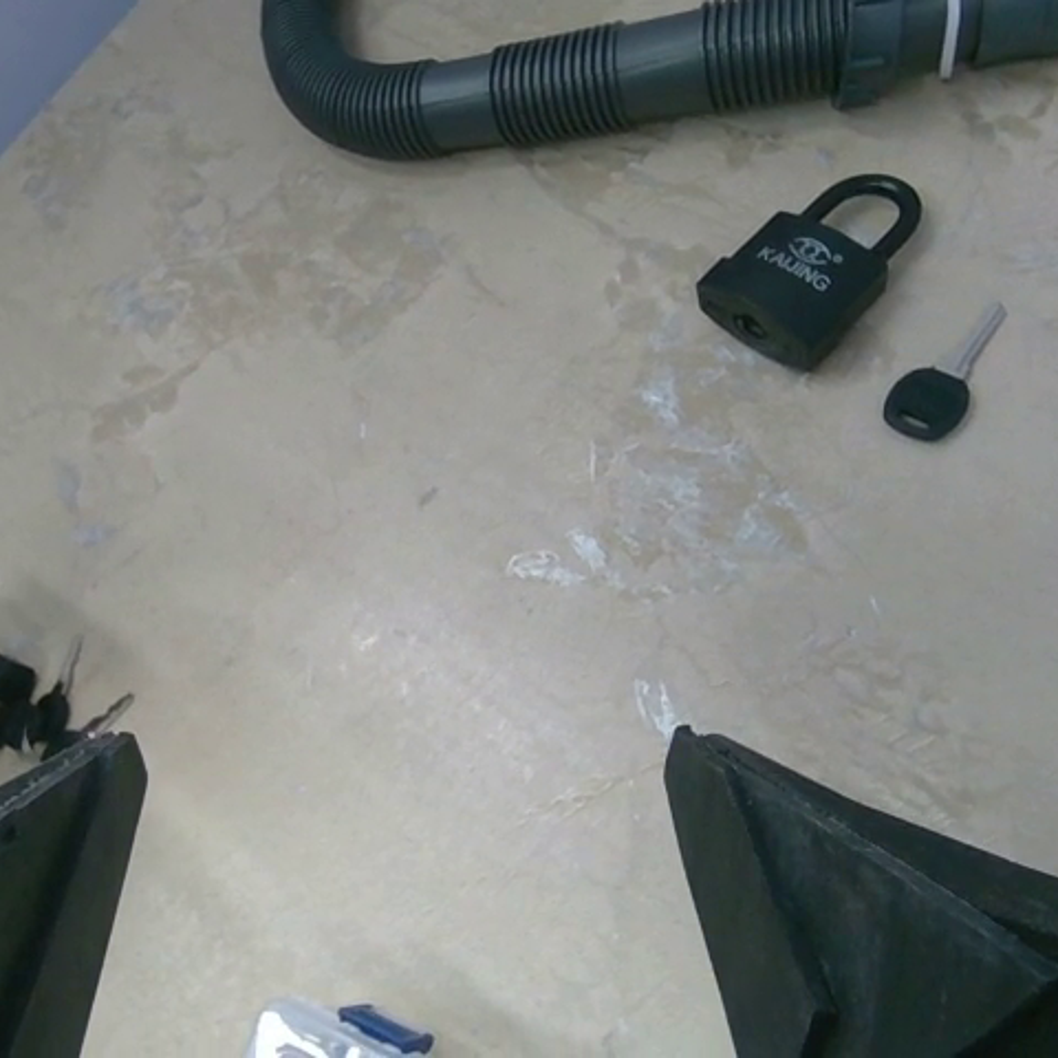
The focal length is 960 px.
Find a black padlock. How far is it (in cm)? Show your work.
Position in the image: (794, 287)
Edge pixels: (741, 340), (900, 181)
Apparent size = sqrt((900 - 741)^2 + (340 - 181)^2) = 225 px
True size: about 9.2 cm
Depth = focal length * true size / apparent size = 960 * 9.2 / 225 = 39.3 cm
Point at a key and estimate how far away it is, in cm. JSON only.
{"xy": [929, 397], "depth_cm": 35.4}
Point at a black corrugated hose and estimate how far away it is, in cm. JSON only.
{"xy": [741, 54], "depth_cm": 40.4}
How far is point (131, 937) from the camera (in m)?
0.40
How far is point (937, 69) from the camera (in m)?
0.39
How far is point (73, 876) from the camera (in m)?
0.12
